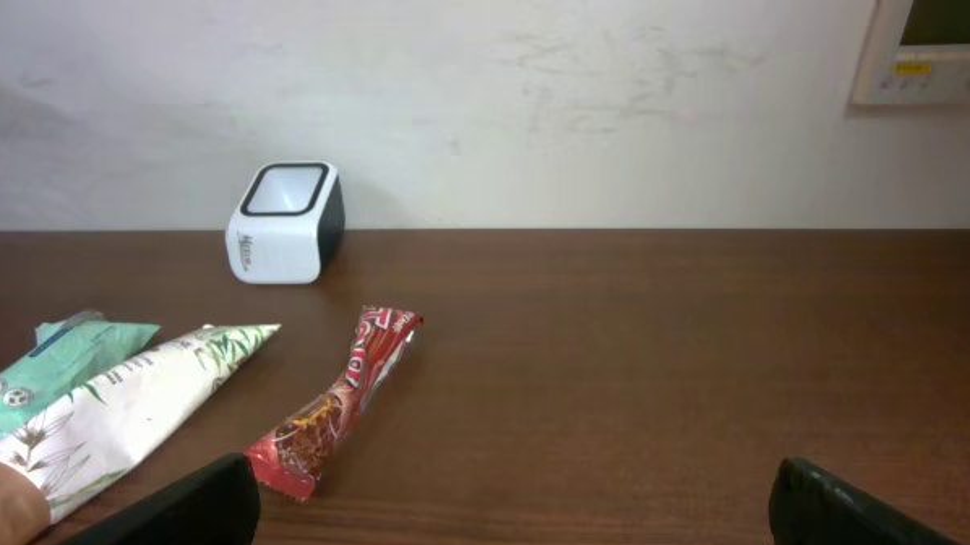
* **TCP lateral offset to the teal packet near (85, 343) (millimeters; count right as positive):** -311
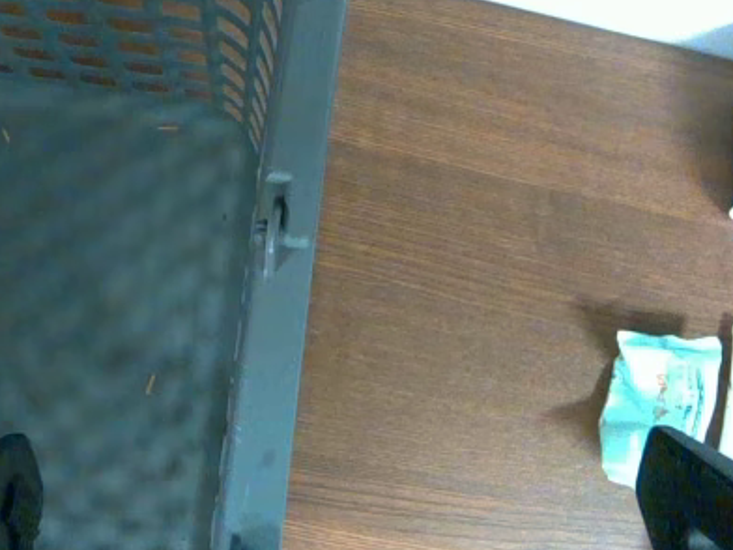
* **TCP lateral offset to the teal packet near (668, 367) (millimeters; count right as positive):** +234
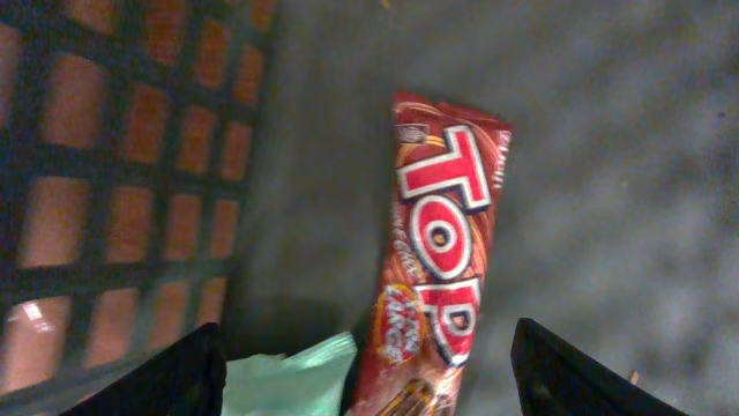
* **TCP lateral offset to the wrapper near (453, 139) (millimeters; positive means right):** +34
